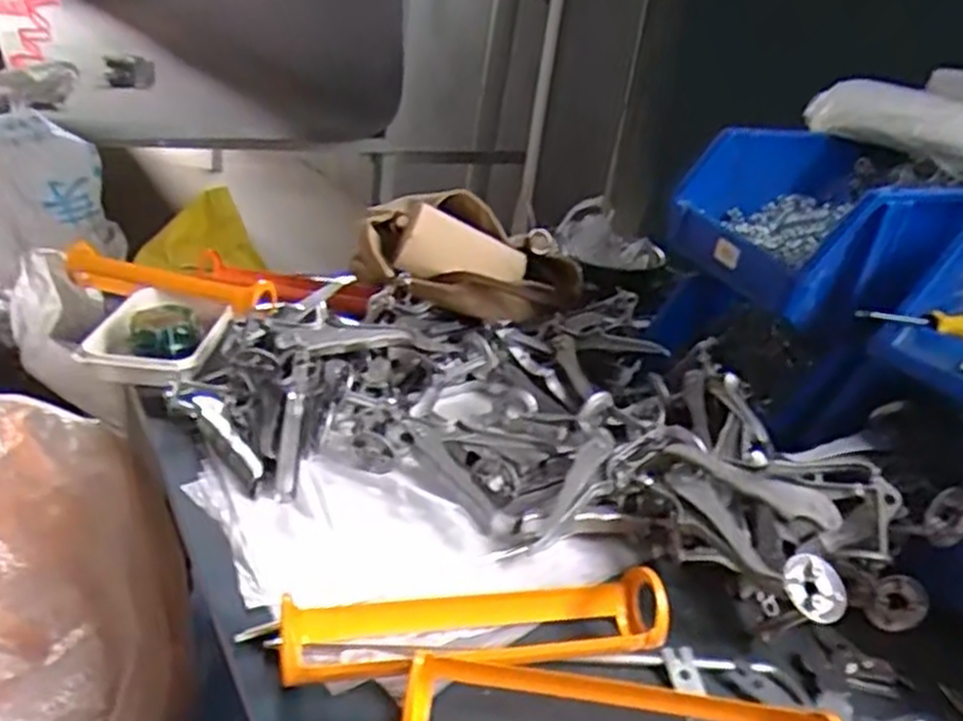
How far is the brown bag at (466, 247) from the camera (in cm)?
93.0
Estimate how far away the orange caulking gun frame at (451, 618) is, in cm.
50.9
